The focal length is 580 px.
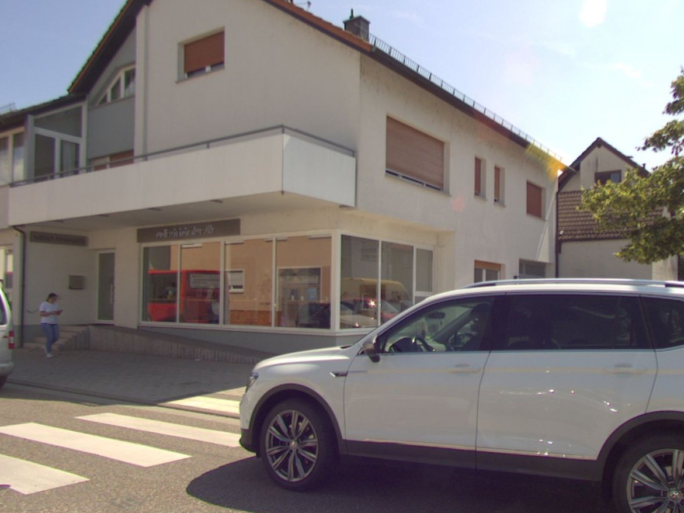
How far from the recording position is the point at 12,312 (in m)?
10.3

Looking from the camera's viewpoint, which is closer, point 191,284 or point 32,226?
point 32,226

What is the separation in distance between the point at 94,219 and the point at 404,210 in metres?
8.27

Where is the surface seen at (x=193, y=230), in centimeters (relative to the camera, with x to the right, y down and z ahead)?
(-396, -67, 1639)

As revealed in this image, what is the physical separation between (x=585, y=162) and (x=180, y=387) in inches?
1064

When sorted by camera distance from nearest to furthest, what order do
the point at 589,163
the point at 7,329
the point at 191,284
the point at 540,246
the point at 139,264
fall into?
the point at 7,329 → the point at 139,264 → the point at 540,246 → the point at 191,284 → the point at 589,163

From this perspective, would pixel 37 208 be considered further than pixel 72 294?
No

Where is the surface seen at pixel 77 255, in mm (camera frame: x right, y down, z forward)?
(-8321, -15, 19679)

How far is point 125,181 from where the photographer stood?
14581 mm

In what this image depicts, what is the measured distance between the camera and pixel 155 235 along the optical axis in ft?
57.6

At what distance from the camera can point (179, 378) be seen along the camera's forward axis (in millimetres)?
11668

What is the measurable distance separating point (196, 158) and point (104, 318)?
31.5ft

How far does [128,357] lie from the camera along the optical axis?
15.7 meters

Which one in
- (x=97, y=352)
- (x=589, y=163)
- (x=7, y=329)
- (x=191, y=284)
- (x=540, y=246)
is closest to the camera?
(x=7, y=329)

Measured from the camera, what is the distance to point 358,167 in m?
13.1

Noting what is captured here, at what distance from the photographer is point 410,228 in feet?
51.5

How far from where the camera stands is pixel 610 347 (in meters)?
3.53

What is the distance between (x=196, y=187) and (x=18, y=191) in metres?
7.94

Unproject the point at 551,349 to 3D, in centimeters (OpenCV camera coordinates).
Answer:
(138, 59, 369)

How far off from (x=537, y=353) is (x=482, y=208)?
47.5 ft

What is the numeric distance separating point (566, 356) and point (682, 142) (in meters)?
6.63

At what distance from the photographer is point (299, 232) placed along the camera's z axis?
14105 millimetres

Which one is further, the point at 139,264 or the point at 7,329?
the point at 139,264
